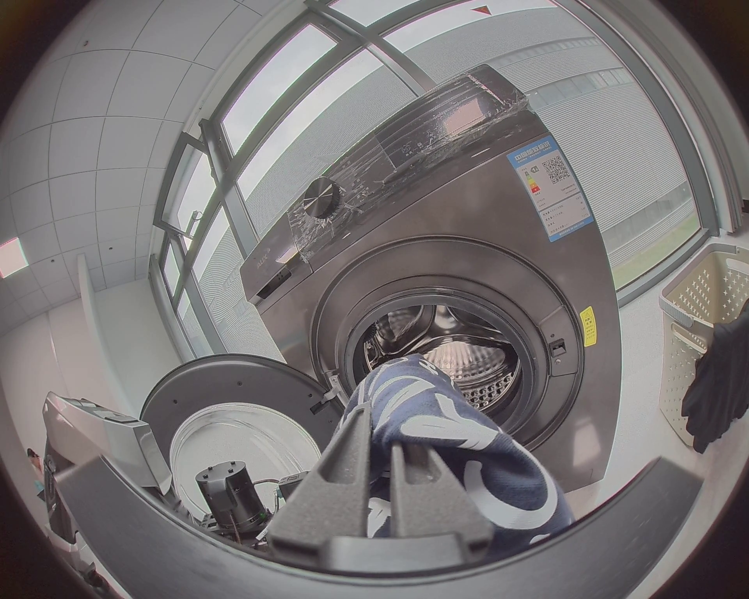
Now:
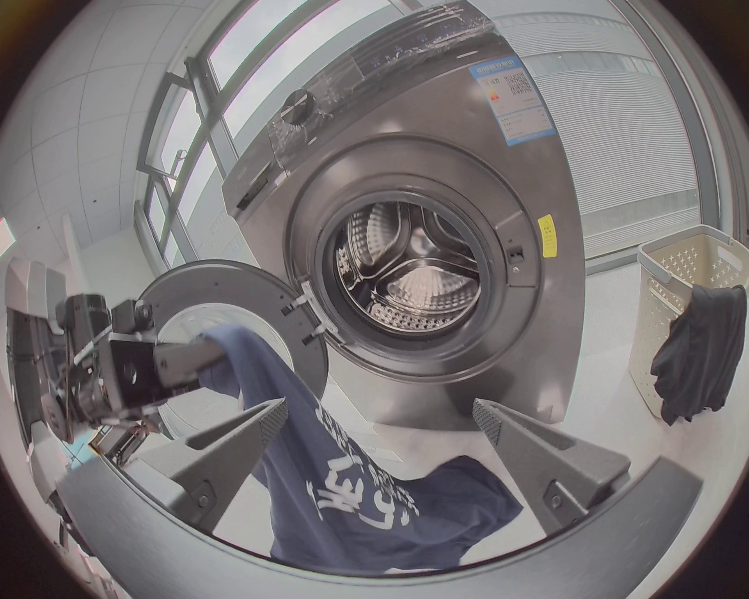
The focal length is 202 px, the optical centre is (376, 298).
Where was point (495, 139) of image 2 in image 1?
[535, 234]
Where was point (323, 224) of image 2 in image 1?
[353, 324]
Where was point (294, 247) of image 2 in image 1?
[321, 342]
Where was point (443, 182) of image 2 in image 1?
[483, 282]
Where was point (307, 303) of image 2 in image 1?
[336, 398]
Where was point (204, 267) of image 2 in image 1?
[226, 364]
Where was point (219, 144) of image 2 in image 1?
[233, 209]
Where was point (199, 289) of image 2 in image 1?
[221, 387]
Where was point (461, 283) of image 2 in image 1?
[488, 351]
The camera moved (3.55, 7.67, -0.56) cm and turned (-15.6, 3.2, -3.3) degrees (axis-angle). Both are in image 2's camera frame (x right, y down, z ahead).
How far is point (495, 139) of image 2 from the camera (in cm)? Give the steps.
Same point in image 1: (535, 234)
Lens distortion: too large to triangulate
Estimated depth ≈ 17.7 cm
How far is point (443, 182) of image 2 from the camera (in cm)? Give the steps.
Same point in image 1: (483, 282)
Lens distortion: too large to triangulate
Estimated depth ≈ 23.6 cm
